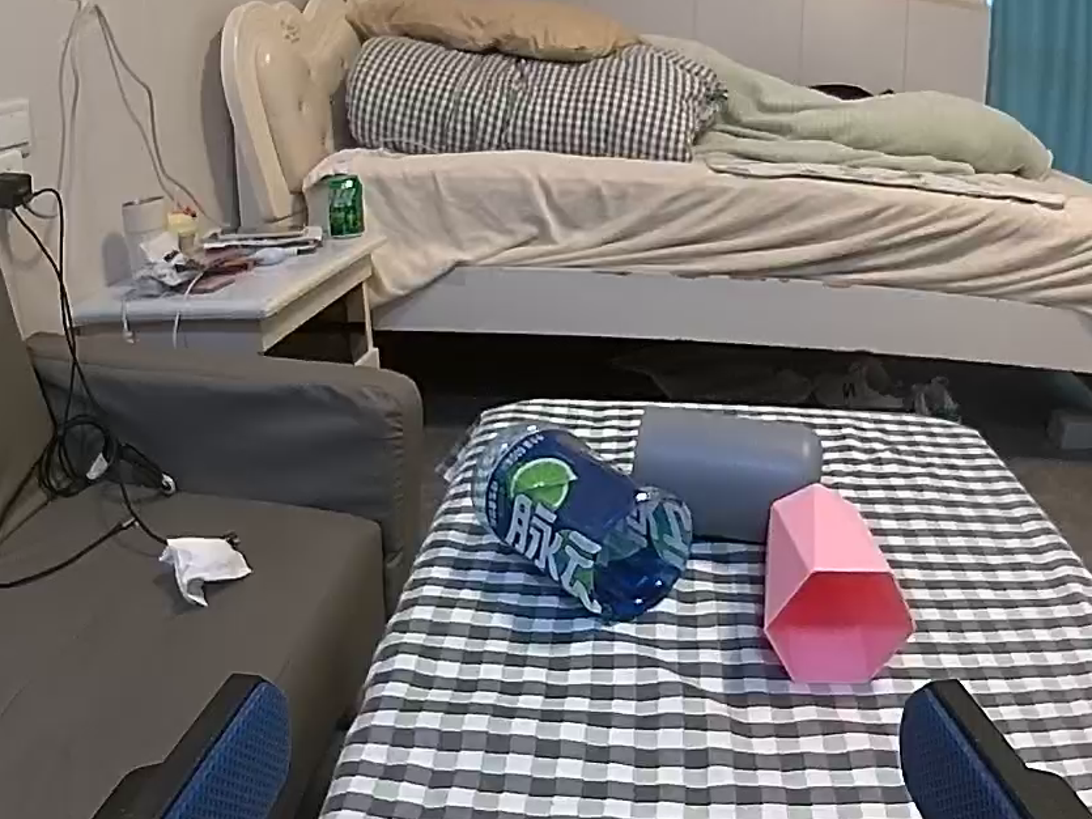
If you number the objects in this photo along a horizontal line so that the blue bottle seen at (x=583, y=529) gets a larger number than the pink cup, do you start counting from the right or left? right
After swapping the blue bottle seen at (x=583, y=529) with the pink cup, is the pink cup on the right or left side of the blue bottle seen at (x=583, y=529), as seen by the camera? left
